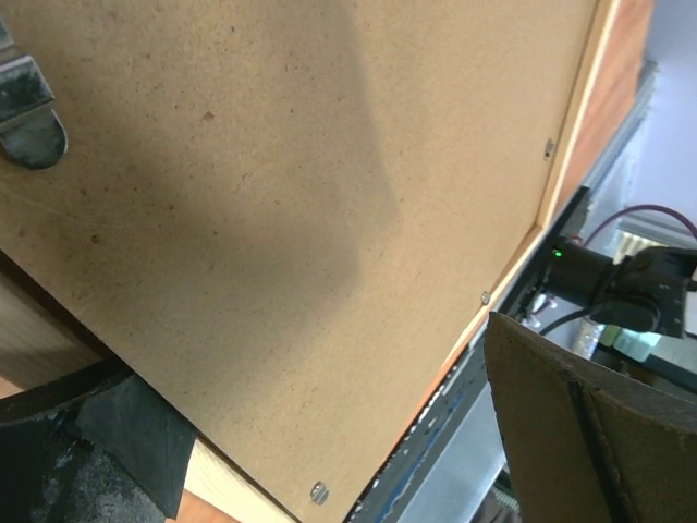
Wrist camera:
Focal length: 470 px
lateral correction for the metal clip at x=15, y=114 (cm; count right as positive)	-5
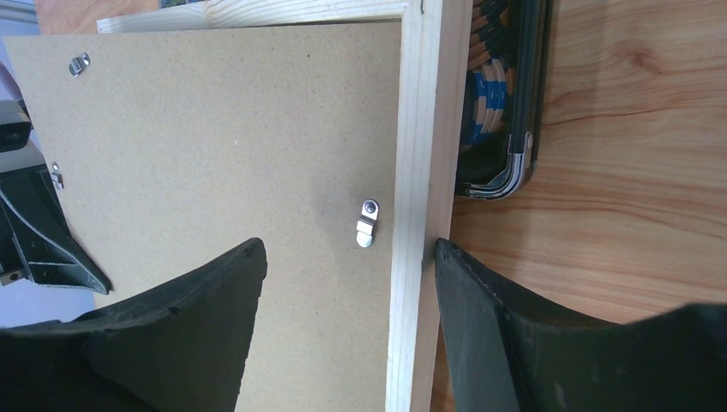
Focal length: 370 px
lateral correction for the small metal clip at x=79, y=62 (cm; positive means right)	-17
